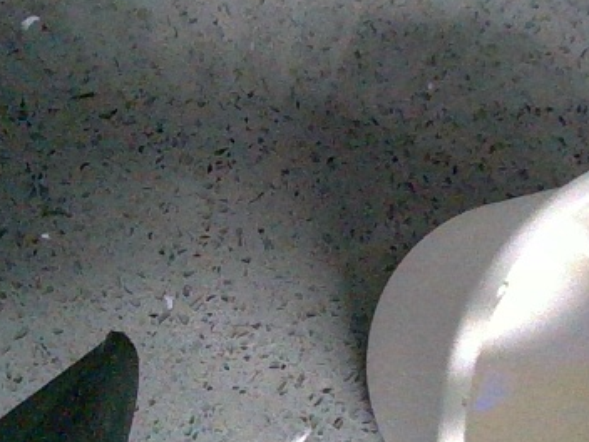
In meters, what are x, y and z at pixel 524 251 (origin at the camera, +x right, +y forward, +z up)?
(0.035, 0.100, -0.005)

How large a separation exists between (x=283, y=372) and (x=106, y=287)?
5.1cm

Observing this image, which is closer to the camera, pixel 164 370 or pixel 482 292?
pixel 482 292

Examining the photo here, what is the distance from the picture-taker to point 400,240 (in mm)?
182

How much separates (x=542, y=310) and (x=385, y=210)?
52 mm

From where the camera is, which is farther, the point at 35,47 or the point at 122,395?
the point at 35,47

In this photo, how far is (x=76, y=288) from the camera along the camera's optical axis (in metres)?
0.175

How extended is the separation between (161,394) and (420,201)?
0.281ft

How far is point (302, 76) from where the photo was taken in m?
0.183

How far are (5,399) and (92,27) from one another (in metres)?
0.098

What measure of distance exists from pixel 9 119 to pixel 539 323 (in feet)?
0.498

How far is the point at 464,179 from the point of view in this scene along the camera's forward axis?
18.4cm

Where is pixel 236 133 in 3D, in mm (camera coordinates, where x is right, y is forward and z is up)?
(-15, 180, 23)

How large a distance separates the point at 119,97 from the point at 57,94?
0.016 m

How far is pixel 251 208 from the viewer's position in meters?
0.179

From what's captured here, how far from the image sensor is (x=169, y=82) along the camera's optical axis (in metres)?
0.180

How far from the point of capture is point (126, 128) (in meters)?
0.179

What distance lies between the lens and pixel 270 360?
0.580 feet

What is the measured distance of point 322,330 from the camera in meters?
0.178

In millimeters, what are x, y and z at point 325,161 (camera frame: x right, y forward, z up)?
(9, 181, 16)

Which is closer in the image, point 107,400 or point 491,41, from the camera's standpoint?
point 107,400
